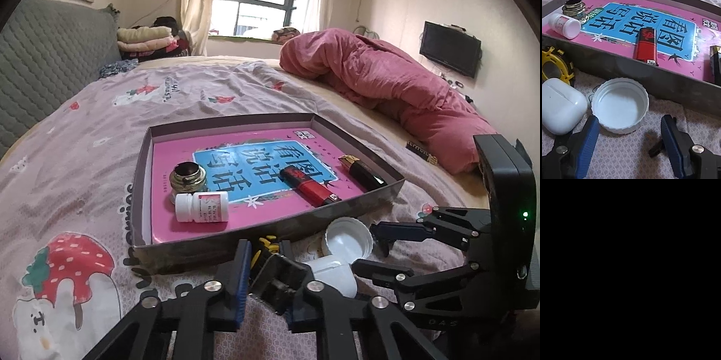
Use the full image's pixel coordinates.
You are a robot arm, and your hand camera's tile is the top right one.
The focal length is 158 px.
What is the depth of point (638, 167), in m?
0.111
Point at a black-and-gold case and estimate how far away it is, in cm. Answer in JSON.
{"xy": [720, 65], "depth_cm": 14.6}
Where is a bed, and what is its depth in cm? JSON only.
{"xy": [632, 168], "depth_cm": 11.0}
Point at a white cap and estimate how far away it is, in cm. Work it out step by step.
Position in the image: (620, 105)
Edges: (600, 85), (641, 125)
Apparent size = √((641 − 600)² + (125 − 85)²) = 57 px
Physical size ≈ 5.1 cm
Distance from the camera = focal length × physical size ÷ apparent size = 158 × 5.1 ÷ 57 = 14.1 cm
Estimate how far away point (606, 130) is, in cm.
13.1
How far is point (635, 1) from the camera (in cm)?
29.3
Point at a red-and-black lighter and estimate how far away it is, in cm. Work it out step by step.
Position in the image: (646, 46)
Edges: (635, 46), (656, 46)
Apparent size = 656 − 635 = 21 px
Physical size ≈ 2.3 cm
Distance from the camera = focal length × physical size ÷ apparent size = 158 × 2.3 ÷ 21 = 17.3 cm
